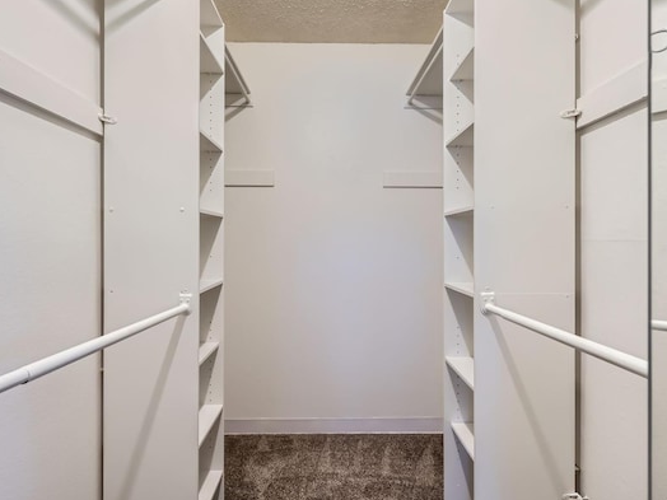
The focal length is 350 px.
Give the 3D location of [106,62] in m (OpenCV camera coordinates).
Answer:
(-0.79, -0.65, 1.19)

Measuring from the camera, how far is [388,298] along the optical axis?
7.10 feet

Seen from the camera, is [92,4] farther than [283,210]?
No

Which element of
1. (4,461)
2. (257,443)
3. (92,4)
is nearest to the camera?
(4,461)

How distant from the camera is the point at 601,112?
1087 mm

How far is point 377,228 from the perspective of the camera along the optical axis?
2162mm

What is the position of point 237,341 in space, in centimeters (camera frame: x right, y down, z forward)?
(-59, 57, 214)

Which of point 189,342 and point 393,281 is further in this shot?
point 393,281

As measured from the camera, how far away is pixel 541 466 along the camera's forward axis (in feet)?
3.94

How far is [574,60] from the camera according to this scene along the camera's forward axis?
3.96ft

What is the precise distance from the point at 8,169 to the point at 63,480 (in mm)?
902

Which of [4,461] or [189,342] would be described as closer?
[4,461]

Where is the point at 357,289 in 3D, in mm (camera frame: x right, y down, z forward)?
(147, 246, 2164)

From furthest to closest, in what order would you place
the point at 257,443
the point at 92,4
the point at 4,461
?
1. the point at 257,443
2. the point at 92,4
3. the point at 4,461

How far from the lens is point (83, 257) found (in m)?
1.13

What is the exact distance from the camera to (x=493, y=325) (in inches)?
47.7

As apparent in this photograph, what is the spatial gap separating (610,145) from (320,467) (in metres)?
1.90

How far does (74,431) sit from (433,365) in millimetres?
1795

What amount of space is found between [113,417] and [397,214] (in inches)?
67.3

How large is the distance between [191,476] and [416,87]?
7.03 feet

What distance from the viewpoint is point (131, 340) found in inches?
47.3

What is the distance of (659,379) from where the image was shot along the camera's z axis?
54cm

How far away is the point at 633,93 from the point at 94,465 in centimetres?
203
